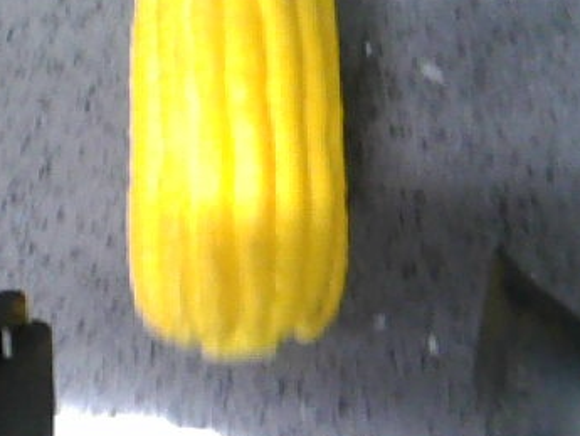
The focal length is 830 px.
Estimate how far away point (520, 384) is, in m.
0.100
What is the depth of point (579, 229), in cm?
21.8
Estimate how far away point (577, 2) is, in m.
0.230
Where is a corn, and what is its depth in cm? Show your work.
Position in the image: (236, 214)
Opposite edges: (133, 46), (337, 46)
Size in pixels = 337 − 133 = 204 px
Real size ≈ 4.8 cm
Distance = focal length × real size / size in pixels = 830 × 4.8 / 204 = 19.5 cm
